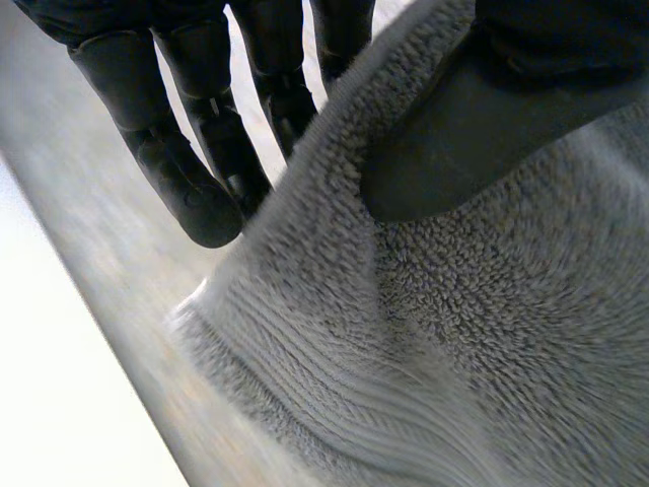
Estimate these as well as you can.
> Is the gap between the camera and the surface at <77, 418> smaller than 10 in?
no
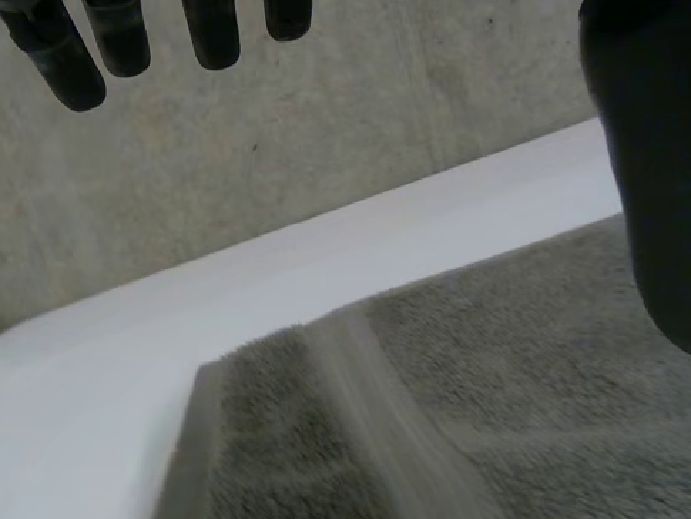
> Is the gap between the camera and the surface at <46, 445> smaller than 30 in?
yes
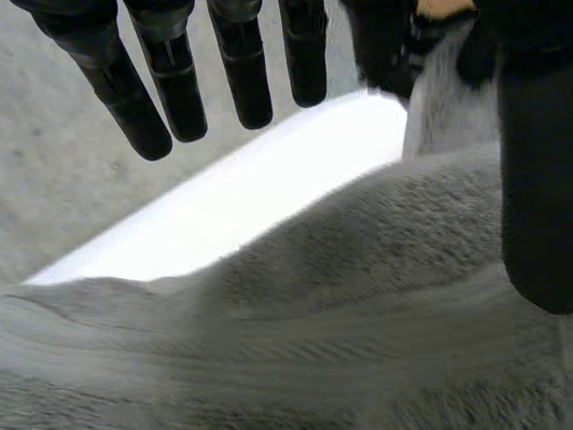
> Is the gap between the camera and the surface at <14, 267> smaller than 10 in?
no
